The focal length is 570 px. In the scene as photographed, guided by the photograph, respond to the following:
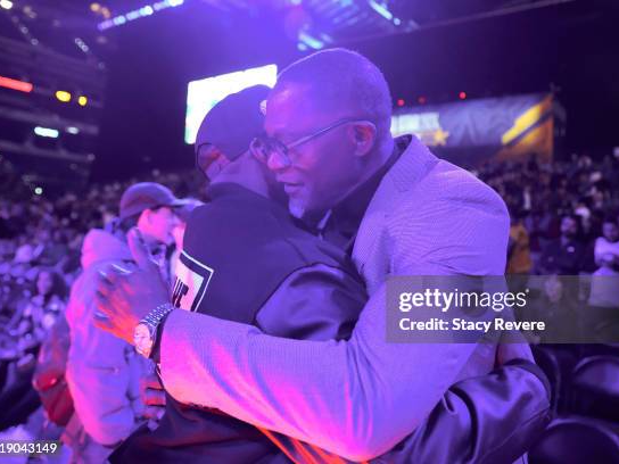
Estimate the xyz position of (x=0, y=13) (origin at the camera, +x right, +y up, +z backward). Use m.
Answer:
(-8.00, 5.67, -14.98)

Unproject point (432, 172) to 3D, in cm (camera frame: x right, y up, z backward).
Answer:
(24, 11, -109)

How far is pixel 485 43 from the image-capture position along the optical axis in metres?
13.6

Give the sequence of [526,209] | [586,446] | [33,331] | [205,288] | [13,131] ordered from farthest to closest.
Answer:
[13,131] > [526,209] > [33,331] > [586,446] > [205,288]

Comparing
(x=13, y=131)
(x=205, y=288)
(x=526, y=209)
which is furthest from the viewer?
(x=13, y=131)

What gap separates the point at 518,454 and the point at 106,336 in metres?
1.80

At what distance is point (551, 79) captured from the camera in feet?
47.6

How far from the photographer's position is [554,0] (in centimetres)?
1224

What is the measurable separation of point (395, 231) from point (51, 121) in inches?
1107

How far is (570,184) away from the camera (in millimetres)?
10782

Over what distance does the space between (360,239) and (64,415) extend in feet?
7.06

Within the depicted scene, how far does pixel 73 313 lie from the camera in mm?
2472

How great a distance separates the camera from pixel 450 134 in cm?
1760

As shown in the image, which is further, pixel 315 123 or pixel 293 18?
pixel 293 18

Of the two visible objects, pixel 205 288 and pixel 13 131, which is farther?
pixel 13 131

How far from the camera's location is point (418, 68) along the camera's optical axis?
1481 cm

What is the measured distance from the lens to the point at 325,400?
0.83m

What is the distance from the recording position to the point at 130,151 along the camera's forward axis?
17.4 meters

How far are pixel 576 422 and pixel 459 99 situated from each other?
15537 mm

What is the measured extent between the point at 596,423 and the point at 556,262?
176 inches

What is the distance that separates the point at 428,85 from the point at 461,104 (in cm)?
215

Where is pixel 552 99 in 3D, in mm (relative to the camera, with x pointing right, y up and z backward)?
(6746, 3681, -15686)

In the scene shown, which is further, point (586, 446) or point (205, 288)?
point (586, 446)
